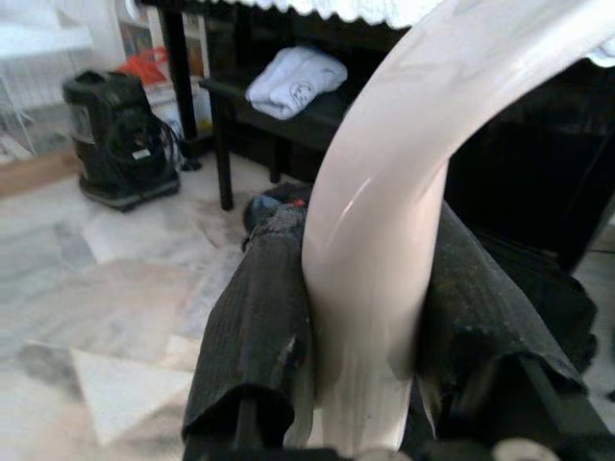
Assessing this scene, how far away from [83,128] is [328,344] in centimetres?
136.6

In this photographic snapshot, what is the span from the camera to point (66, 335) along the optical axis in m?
0.901

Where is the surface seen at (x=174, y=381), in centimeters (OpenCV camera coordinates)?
(-28.9, 34.6, 83.1)

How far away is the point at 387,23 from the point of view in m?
0.780

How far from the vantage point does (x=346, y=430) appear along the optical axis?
0.080 m

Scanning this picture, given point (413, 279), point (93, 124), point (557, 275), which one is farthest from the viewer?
point (93, 124)

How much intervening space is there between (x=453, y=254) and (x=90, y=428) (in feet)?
3.028

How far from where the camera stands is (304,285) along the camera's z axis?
6.6 cm

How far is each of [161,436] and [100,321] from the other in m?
0.338

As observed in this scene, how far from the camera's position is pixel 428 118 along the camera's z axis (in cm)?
8.1

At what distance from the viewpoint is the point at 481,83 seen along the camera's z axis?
0.257ft

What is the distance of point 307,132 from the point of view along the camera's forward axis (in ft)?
3.028

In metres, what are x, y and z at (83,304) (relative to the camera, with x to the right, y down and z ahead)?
(-0.568, 0.212, 0.973)

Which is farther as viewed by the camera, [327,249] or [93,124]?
[93,124]

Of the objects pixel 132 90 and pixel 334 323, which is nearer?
pixel 334 323

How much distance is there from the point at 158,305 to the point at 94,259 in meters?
0.281

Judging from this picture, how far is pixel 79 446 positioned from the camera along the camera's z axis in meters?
0.738

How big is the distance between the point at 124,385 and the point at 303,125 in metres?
0.700

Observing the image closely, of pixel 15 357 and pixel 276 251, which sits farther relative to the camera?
pixel 15 357

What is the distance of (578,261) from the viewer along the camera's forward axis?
2.840 ft

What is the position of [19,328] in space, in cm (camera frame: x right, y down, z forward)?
(-67.9, 25.5, 90.9)

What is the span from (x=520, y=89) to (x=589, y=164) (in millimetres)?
936

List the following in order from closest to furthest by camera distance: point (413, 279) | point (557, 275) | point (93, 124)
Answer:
point (413, 279)
point (557, 275)
point (93, 124)
